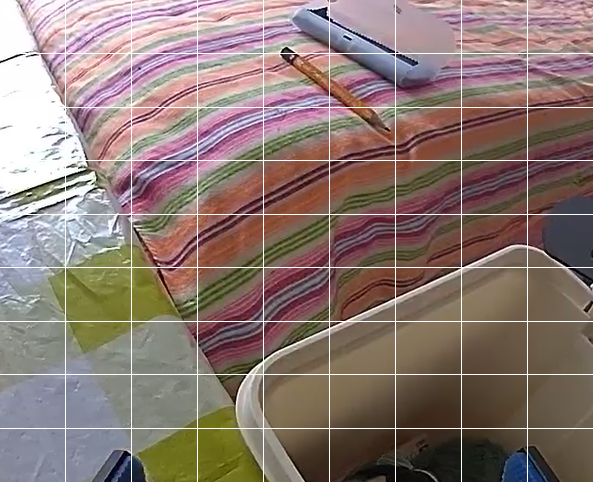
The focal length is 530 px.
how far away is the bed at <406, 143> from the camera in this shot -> 39.7 centimeters
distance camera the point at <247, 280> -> 32.1 centimeters
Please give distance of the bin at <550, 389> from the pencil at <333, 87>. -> 27.9 centimeters
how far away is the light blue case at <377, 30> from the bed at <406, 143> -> 15.9 centimeters
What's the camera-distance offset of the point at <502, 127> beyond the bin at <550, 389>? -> 14.6 centimeters
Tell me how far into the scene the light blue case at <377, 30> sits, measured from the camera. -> 48.7 centimeters
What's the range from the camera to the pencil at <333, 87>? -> 41.8 centimeters
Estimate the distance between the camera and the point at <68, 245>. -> 27.3 centimeters
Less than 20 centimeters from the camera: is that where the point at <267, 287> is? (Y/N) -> N
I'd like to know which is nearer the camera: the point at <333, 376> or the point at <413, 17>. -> the point at <333, 376>
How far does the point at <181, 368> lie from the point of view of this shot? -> 22.2 centimeters
